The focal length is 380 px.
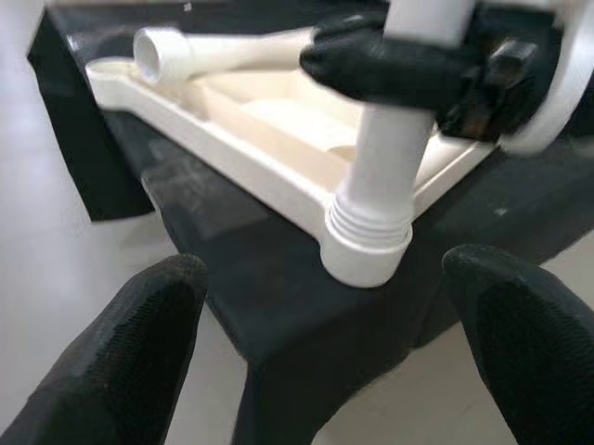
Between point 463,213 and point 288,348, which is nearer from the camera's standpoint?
point 288,348

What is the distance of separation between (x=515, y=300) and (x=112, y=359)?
0.246 feet

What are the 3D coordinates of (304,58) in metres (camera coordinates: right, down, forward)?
(0.000, -0.078, 0.179)

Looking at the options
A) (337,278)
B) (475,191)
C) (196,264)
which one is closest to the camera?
(196,264)

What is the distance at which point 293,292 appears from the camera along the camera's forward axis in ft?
0.76

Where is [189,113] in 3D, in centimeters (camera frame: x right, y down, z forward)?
(-11.6, -10.9, 37.9)

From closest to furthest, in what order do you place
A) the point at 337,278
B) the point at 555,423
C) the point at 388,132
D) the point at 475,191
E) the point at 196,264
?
the point at 555,423 < the point at 196,264 < the point at 388,132 < the point at 337,278 < the point at 475,191

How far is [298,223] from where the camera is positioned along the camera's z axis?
0.28 m

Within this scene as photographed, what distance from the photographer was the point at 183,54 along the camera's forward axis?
0.38m

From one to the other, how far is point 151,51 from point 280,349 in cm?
32.4

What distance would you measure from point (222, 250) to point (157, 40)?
0.24 m

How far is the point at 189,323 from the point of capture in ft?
0.28

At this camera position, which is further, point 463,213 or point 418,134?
point 463,213

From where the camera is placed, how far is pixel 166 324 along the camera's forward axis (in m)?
0.07

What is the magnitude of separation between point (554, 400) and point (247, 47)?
436mm

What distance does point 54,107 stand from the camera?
0.78m

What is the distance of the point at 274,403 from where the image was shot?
231 mm

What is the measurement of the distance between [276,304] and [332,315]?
0.116 feet

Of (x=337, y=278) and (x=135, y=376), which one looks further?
(x=337, y=278)

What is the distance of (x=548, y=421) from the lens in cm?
6.4

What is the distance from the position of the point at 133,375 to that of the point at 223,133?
0.29 meters

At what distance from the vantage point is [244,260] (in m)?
0.25

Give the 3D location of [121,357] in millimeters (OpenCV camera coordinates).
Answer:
(-31, 23, 63)
